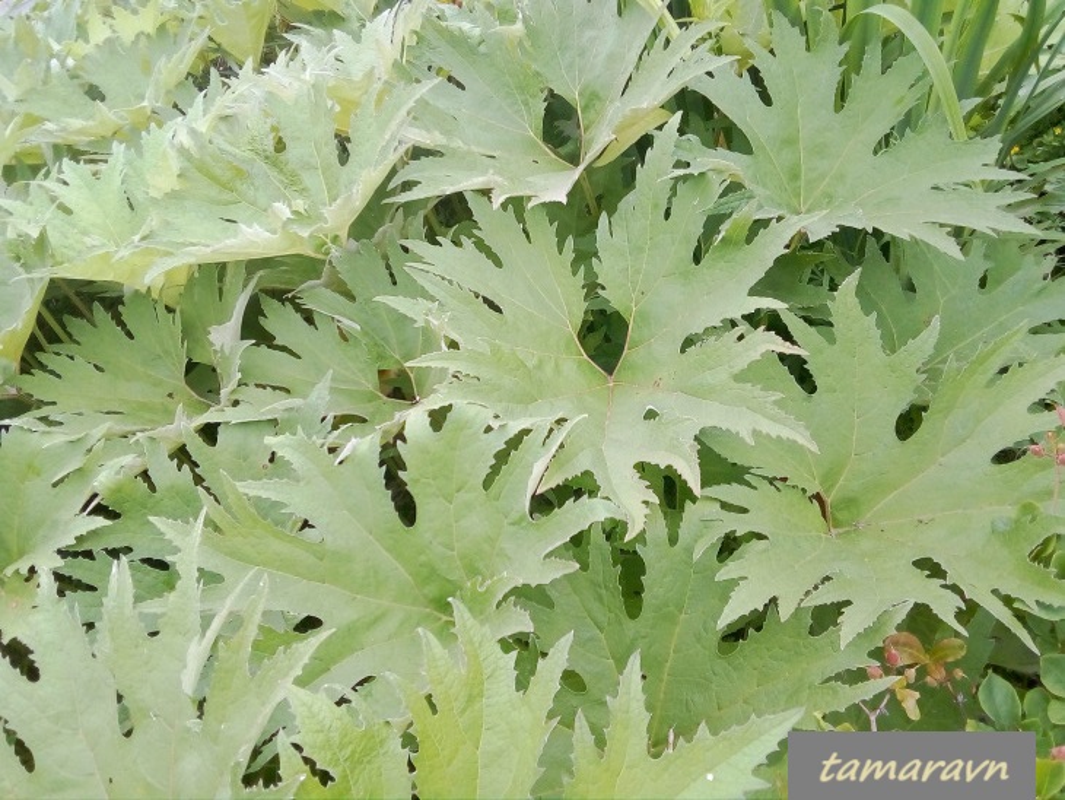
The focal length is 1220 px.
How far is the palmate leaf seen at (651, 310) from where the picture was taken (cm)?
93.7 centimeters or so.
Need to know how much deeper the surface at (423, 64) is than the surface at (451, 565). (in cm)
20.9 centimeters farther.
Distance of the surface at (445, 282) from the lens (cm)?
About 92.3 centimeters from the camera.
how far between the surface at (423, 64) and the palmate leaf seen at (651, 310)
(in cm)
About 31.2 centimeters, straight-line.
